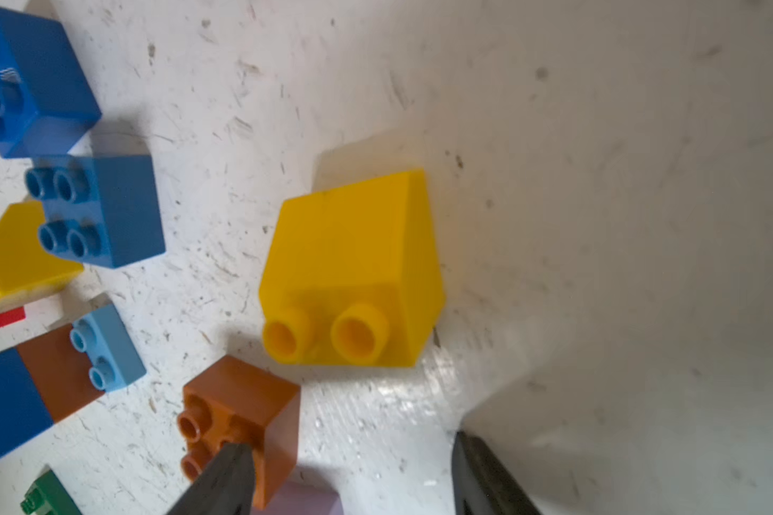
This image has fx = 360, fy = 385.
If this image were rotated 180 degrees, which side of the blue square brick seen at (17, 69) would the gripper be on, right or left? -> Left
If a flashlight at the small yellow sloped plastic brick seen at (351, 282) were aimed straight at the blue square brick seen at (17, 69), which way across the photo would its beam point, left or right? -> Left
If the camera moved only as far as the blue square brick seen at (17, 69) is away, would it still fall short of the small yellow sloped plastic brick seen at (351, 282)? -> No
